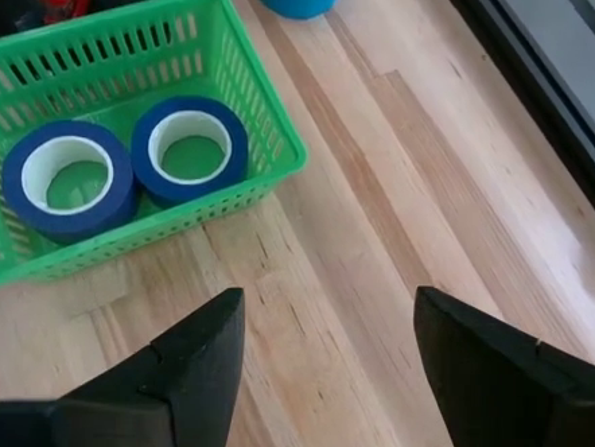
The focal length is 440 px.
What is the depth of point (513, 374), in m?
0.067
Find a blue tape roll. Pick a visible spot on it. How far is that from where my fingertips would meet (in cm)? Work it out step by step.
Where the fingertips would meet: at (335, 304), depth ≈ 10.9 cm
Blue tape roll: at (66, 142), depth ≈ 22.2 cm
Ahead = object depth − fingertip depth = 22.2 − 10.9 = 11.3 cm
Right of the fingertips ≈ -12.7 cm
Down from the fingertips ≈ -6.4 cm
Total distance = √(ahead² + right² + down²) = √(11.3² + (-12.7)² + (-6.4)²) = 18.2 cm
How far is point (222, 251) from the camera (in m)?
0.241
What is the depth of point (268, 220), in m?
0.249
